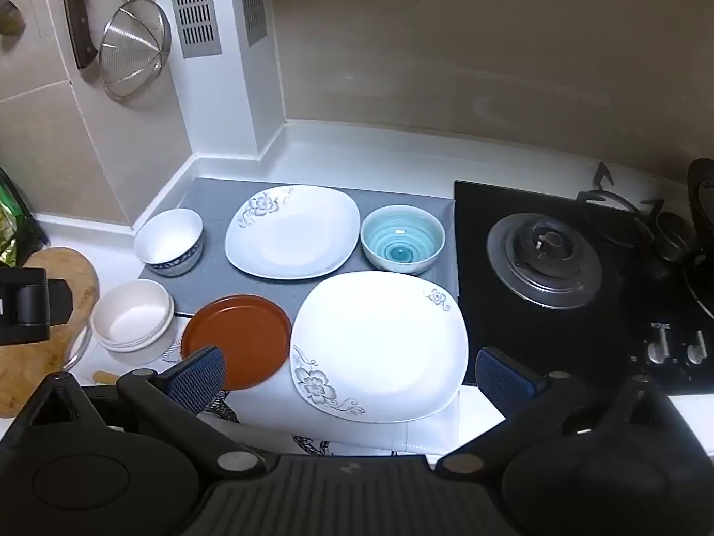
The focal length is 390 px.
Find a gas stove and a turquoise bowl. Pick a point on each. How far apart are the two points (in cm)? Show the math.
Gas stove: at (553, 291), depth ≈ 52.6 cm
Turquoise bowl: at (404, 239), depth ≈ 60.1 cm
Difference in the image plane ≈ 23.5 cm
Depth difference = 60.1 − 52.6 = 7.5 cm
Total distance = √(difference in the image plane² + depth difference²) = √(23.5² + 7.5²) = 24.7 cm
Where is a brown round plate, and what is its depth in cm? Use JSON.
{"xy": [249, 328], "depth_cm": 50.5}
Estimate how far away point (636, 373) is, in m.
0.427
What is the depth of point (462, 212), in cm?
65.8
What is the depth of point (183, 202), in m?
0.680
